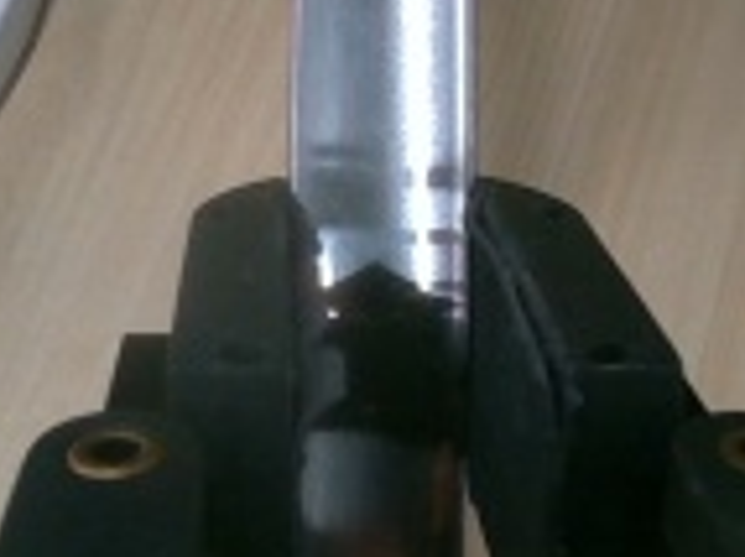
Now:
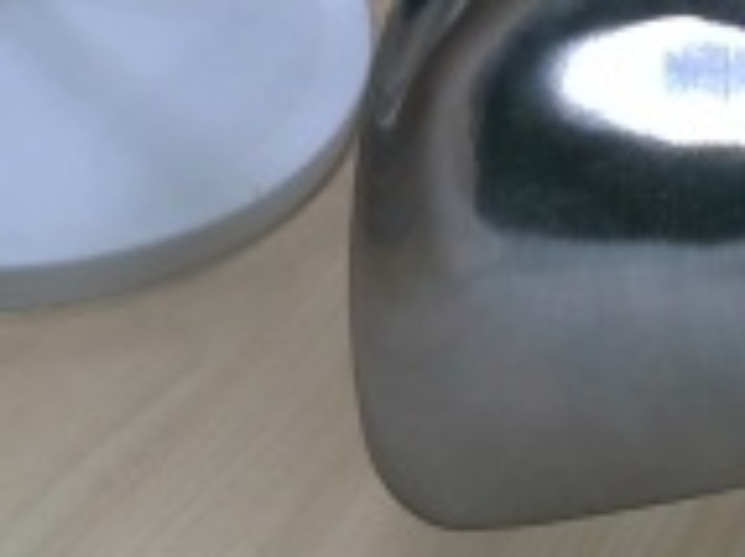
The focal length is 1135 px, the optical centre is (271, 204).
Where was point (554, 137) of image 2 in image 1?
moved
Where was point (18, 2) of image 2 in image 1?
out of view
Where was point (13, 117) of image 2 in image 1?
out of view
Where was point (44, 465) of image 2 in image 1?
out of view
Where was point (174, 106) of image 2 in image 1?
out of view
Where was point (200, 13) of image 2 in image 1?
out of view
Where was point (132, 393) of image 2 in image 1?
out of view
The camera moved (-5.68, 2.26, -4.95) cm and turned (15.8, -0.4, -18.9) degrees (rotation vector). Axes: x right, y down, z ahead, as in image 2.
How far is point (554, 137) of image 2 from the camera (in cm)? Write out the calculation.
In image 1: it moved, so can't triangulate
Depth ~ 14.2 cm
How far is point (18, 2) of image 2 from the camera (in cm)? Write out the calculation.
In image 1: out of view, so can't triangulate
Depth ~ 28.6 cm
